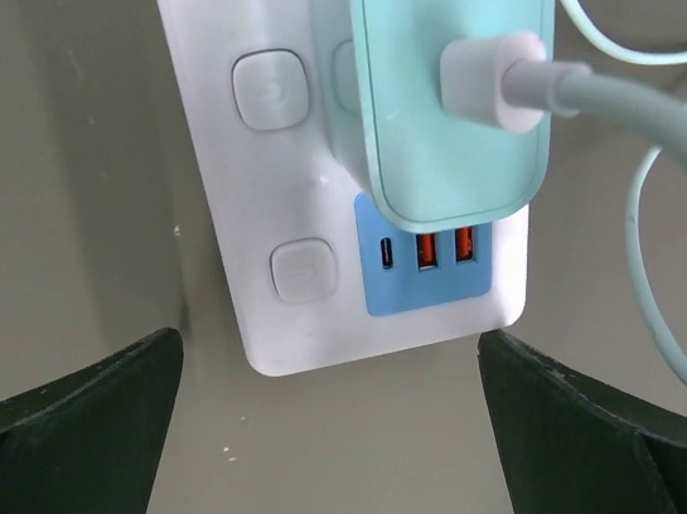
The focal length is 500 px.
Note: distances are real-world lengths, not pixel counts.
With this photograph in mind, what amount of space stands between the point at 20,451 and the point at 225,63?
0.266 ft

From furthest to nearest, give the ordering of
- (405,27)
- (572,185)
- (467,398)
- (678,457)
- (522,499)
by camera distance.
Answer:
(467,398) > (572,185) > (522,499) > (405,27) > (678,457)

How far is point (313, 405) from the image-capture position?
0.177 meters

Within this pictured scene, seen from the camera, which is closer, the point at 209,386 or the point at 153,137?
the point at 153,137

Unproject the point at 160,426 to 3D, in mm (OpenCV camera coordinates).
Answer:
(-48, 45, 129)

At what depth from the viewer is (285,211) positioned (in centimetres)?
11.8

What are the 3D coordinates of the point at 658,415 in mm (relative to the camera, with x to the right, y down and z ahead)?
(55, 28, 85)

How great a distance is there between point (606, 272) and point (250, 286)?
13.1 cm

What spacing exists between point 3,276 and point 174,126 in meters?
0.067

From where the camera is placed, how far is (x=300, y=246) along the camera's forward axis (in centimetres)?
12.1

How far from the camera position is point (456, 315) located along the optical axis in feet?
0.446

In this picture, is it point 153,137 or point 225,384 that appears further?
point 225,384

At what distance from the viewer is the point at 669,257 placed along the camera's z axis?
7.12 inches

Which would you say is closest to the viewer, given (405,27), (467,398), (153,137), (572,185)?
(405,27)

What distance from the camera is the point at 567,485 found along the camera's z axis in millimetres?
91

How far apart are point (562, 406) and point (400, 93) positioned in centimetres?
6.6

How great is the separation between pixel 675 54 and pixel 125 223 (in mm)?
169

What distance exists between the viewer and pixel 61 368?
15.4 cm

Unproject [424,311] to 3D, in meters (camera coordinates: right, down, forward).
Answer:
(0.022, 0.015, 0.133)

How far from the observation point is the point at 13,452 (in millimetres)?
70

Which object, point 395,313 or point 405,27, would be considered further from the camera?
point 395,313

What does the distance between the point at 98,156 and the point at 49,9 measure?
35 millimetres

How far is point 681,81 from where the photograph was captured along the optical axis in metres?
0.154
